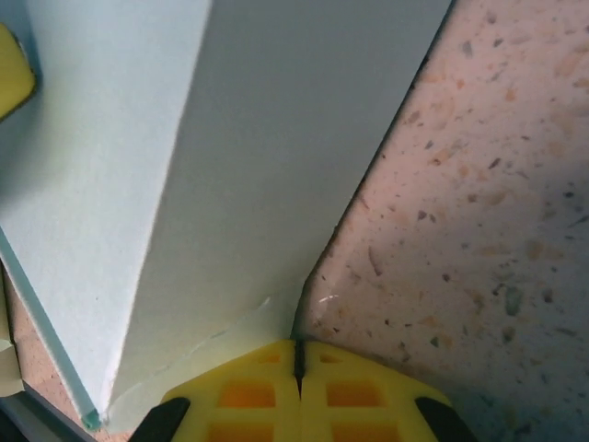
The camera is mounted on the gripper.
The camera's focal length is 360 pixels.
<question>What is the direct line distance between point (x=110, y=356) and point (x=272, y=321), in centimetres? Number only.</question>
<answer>3.6</answer>
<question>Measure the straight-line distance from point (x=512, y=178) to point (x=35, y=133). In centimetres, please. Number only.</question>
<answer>10.3</answer>
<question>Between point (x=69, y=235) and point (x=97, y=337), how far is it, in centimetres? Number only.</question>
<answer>2.3</answer>
